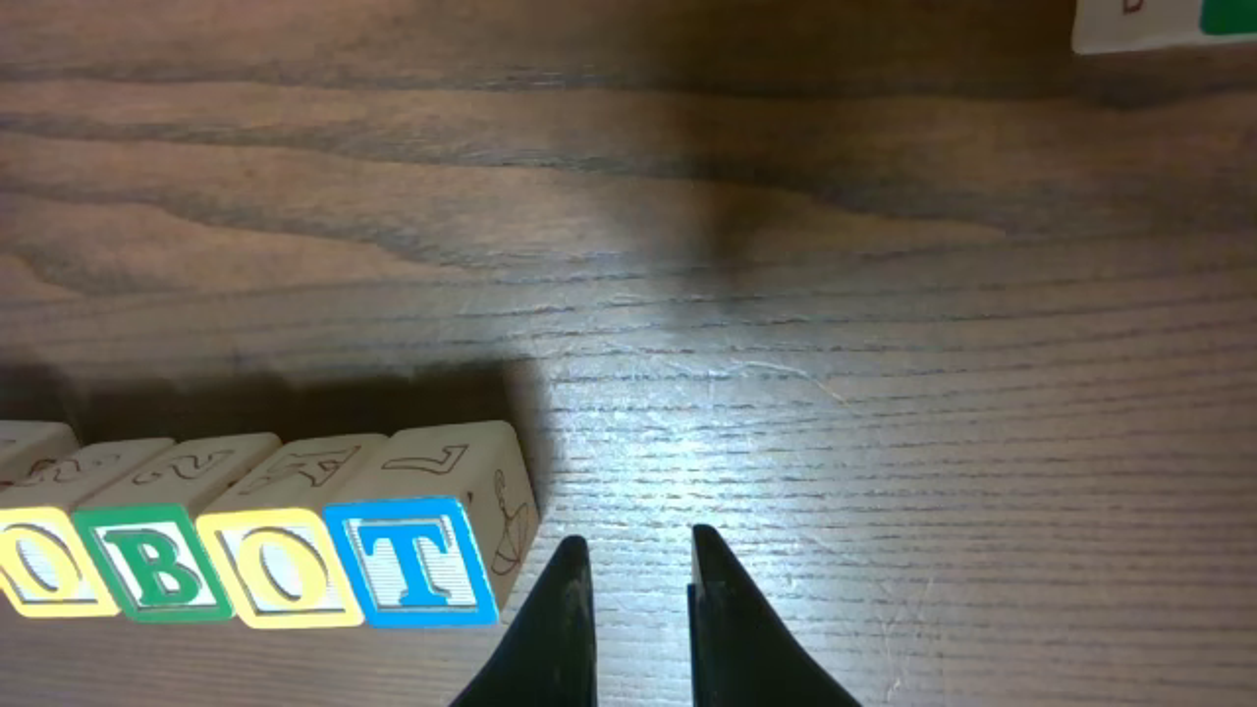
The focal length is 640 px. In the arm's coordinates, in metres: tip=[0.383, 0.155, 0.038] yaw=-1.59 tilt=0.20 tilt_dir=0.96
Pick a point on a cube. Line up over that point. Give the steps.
Cube: pixel (132, 521)
Where the gripper would land: (658, 445)
Gap right in the image ≈ -0.105 m
Gap up in the image ≈ -0.012 m
Image right, in the arm's axes = (cos(yaw), sin(yaw)) = (cos(-1.59), sin(-1.59)) = (-0.019, -1.000)
Image up, in the arm's axes = (-sin(yaw), cos(yaw)) = (1.000, -0.019)
Move = gap right × image right + gap up × image up = -0.105 × (-0.019, -1.000) + (-0.012) × (1.000, -0.019) = (-0.010, 0.105) m
Target = tip + move = (0.383, 0.155) + (-0.010, 0.105) = (0.373, 0.260) m
Distance to move = √((-0.010)² + 0.105²) = 0.105 m
Lined up before moving (within 0.02 m)? 0.105 ≥ 0.02, so no
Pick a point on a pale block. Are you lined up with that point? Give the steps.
Pale block: pixel (36, 442)
Where the gripper would land: (658, 445)
Gap right in the image ≈ -0.154 m
Gap up in the image ≈ -0.009 m
Image right, in the arm's axes = (cos(yaw), sin(yaw)) = (cos(-1.59), sin(-1.59)) = (-0.019, -1.000)
Image up, in the arm's axes = (-sin(yaw), cos(yaw)) = (1.000, -0.019)
Move = gap right × image right + gap up × image up = -0.154 × (-0.019, -1.000) + (-0.009) × (1.000, -0.019) = (-0.006, 0.154) m
Target = tip + move = (0.383, 0.155) + (-0.006, 0.154) = (0.377, 0.309) m
Distance to move = √((-0.006)² + 0.154²) = 0.154 m
Lined up (within 0.02 m)? 0.154 ≥ 0.02, so no
